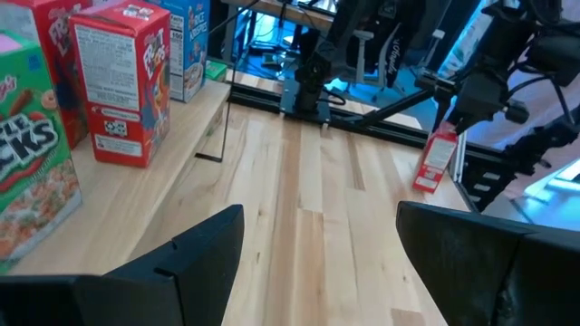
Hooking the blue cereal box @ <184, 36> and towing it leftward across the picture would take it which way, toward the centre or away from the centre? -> Away from the centre
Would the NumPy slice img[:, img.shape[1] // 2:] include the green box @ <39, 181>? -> No
